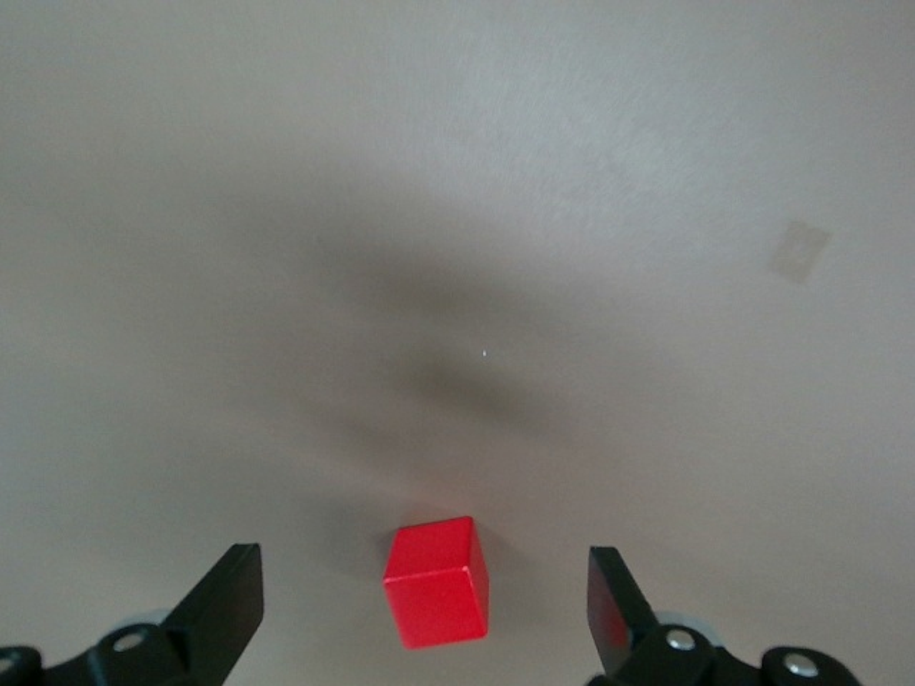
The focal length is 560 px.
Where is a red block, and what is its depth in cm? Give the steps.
Location: (436, 580)
Endpoints: (425, 523), (447, 644)
Size in the image = √((447 − 425)² + (644 − 523)²) = 123 px
Physical size ≈ 6.4 cm
Distance from the camera = focal length × physical size ÷ size in the image = 560 × 6.4 ÷ 123 = 29.1 cm
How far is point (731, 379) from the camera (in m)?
0.290
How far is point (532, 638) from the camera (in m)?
0.350
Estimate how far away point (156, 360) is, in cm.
30.1
